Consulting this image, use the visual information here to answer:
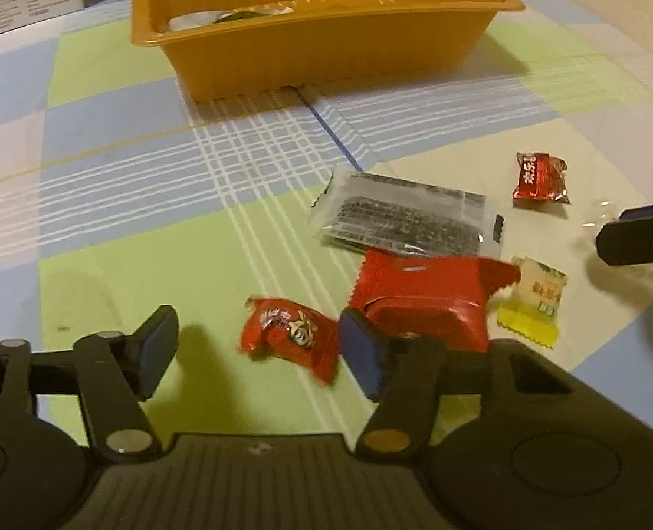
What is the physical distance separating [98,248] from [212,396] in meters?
0.096

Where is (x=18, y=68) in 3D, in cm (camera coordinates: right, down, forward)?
(-27.4, -17.2, 29.4)

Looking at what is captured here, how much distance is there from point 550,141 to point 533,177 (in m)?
0.067

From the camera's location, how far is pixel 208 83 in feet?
0.829

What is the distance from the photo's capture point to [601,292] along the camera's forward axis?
196 mm

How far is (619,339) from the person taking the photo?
180 mm

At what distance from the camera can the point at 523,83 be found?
1.009ft

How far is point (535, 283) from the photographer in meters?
0.183

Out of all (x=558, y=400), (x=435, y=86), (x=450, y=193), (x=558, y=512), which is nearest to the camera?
(x=558, y=512)

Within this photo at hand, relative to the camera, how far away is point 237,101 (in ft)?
0.890

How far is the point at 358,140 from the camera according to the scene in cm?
25.4

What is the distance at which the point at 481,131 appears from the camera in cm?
26.6

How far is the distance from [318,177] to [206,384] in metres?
0.126

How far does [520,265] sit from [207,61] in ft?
0.675

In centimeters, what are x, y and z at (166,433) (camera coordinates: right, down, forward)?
(-5.6, 6.4, 14.7)

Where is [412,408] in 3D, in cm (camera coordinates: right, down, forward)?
(1.6, 2.6, 7.6)

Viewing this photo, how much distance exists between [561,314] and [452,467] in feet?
0.524

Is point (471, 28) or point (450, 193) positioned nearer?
point (450, 193)

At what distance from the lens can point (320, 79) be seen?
283 millimetres

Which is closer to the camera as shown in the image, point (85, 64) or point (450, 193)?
point (450, 193)

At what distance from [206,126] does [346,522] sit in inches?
9.77

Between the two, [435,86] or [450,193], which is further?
[435,86]

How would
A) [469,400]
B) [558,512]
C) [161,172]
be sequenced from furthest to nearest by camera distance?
[161,172] → [469,400] → [558,512]
